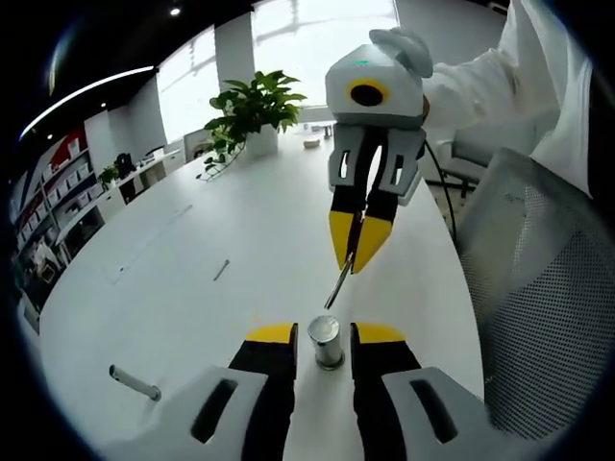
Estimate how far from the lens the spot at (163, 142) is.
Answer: I'd estimate 293.4 centimeters.
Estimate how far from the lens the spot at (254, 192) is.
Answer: I'd estimate 45.6 centimeters.
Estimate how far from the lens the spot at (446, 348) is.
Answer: I'd estimate 14.3 centimeters.
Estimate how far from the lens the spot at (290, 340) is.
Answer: I'd estimate 8.8 centimeters.
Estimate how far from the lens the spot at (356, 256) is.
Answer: I'd estimate 15.3 centimeters.
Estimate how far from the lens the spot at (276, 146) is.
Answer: I'd estimate 78.0 centimeters.
